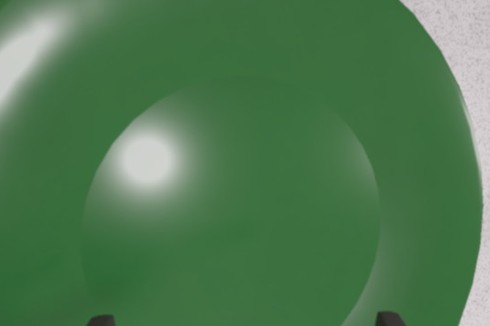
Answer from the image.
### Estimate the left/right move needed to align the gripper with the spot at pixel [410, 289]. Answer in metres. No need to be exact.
Close to 0.08 m to the right.

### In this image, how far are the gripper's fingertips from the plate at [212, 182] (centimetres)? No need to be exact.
approx 6 cm

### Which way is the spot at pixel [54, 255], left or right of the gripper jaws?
Easy: left.

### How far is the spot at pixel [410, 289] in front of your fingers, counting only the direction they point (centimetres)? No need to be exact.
6 cm along the approach axis.

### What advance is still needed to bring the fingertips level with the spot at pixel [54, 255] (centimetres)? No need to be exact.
About 3 cm.

